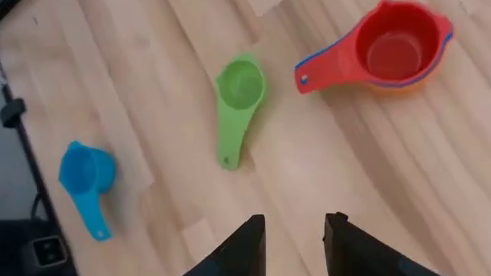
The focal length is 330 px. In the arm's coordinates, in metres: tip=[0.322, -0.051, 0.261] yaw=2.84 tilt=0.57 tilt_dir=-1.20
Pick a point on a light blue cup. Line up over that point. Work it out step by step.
Light blue cup: pixel (87, 164)
Spot straight below the gripper: (367, 205)
Error right in the image: about -0.378 m
Error up in the image: about 0.055 m
Image right, in the arm's axes = (cos(yaw), sin(yaw)) = (cos(2.84), sin(2.84)) = (-0.955, 0.297)
Image up, in the arm's axes = (-sin(yaw), cos(yaw)) = (-0.297, -0.955)
Move = error right * image right + error up * image up = -0.378 * (-0.955, 0.297) + 0.055 * (-0.297, -0.955) = (0.345, -0.165) m
New position = tip + move = (0.322, -0.051) + (0.345, -0.165) = (0.667, -0.216) m
Length of the move = sqrt(0.345^2 + (-0.165)^2) = 0.382 m
Lined up to begin with (within 0.02 m)? 0.382 >= 0.02, so no
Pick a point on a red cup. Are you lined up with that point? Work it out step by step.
Red cup: pixel (386, 54)
Spot straight below the gripper: (367, 205)
Error right in the image: about 0.024 m
Error up in the image: about 0.158 m
Image right, in the arm's axes = (cos(yaw), sin(yaw)) = (cos(2.84), sin(2.84)) = (-0.955, 0.297)
Image up, in the arm's axes = (-sin(yaw), cos(yaw)) = (-0.297, -0.955)
Move = error right * image right + error up * image up = 0.024 * (-0.955, 0.297) + 0.158 * (-0.297, -0.955) = (-0.070, -0.144) m
New position = tip + move = (0.322, -0.051) + (-0.070, -0.144) = (0.252, -0.195) m
Length of the move = sqrt((-0.070)^2 + (-0.144)^2) = 0.160 m
Lined up (within 0.02 m)? 0.160 >= 0.02, so no
